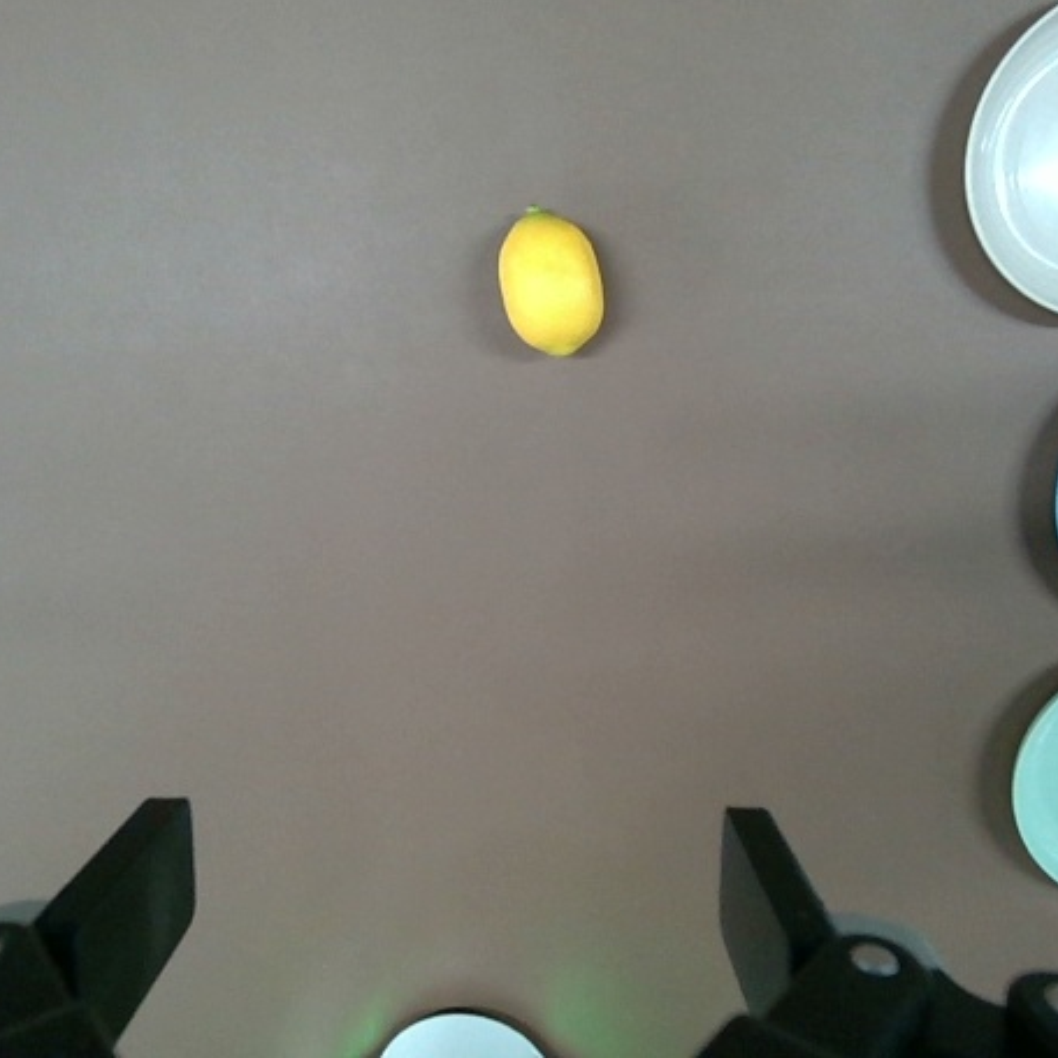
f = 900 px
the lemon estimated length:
90 mm
